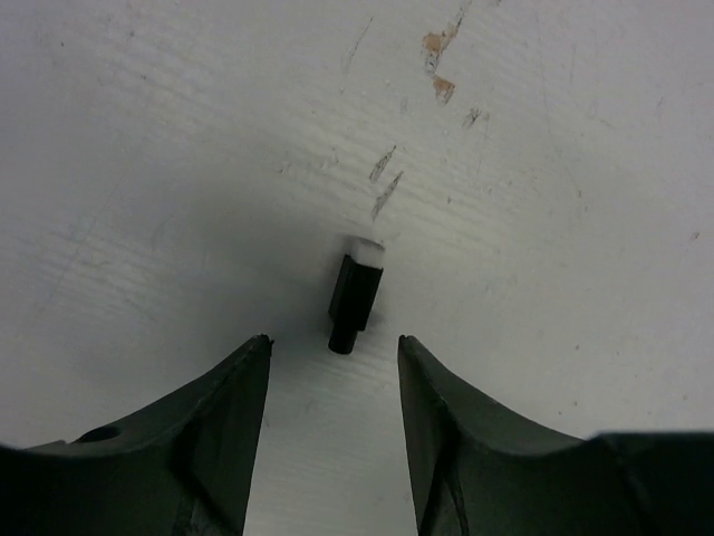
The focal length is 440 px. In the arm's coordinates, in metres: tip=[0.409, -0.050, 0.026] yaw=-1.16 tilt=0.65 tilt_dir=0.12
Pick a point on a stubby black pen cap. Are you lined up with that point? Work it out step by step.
Stubby black pen cap: at (357, 299)
Spot straight below the gripper: (338, 340)
Gap right in the image ~ 0.005 m
Gap up in the image ~ 0.015 m
Image right, in the arm's axes = (cos(yaw), sin(yaw)) = (cos(-1.16), sin(-1.16)) = (0.399, -0.917)
Image up, in the arm's axes = (-sin(yaw), cos(yaw)) = (0.917, 0.399)
Move = gap right * image right + gap up * image up = 0.005 * (0.399, -0.917) + 0.015 * (0.917, 0.399) = (0.016, 0.001) m
New position = tip + move = (0.409, -0.050) + (0.016, 0.001) = (0.425, -0.049) m
Length of the move = sqrt(0.016**2 + 0.001**2) = 0.016 m
Lined up (within 0.02 m)? 0.016 < 0.02, so yes
